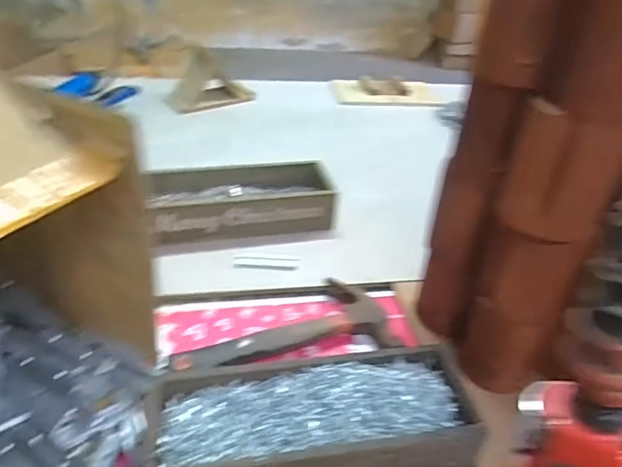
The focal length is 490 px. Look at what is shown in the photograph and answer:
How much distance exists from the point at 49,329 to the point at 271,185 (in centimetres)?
36.6

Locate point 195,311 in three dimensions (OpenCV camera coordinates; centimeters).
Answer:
(-13.8, 9.3, 58.5)

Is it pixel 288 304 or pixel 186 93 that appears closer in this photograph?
pixel 288 304

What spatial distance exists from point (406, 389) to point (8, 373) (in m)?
0.374

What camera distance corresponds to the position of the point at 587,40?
0.367 meters

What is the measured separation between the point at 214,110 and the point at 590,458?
1.022 meters

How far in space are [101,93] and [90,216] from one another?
2.451ft

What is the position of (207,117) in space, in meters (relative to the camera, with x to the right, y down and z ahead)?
(-0.220, -0.248, 1.047)

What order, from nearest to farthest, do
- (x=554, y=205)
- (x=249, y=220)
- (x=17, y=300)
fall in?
(x=554, y=205)
(x=17, y=300)
(x=249, y=220)

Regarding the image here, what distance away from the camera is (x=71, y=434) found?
16.72 inches

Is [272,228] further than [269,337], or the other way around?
[272,228]

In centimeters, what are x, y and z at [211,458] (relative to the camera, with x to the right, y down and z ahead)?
(-8.0, 18.0, 39.4)

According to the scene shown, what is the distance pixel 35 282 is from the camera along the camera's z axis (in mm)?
531

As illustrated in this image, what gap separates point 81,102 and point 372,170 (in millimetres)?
609

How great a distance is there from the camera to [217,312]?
0.591 meters

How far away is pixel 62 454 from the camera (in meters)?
0.412

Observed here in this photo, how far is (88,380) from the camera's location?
464 millimetres

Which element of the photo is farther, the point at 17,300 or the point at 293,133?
the point at 293,133

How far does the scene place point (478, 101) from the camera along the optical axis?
1.482 ft

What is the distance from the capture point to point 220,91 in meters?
1.121

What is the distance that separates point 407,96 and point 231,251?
75.4 centimetres

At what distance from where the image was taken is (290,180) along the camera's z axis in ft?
2.469

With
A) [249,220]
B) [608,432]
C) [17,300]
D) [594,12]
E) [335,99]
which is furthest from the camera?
[335,99]
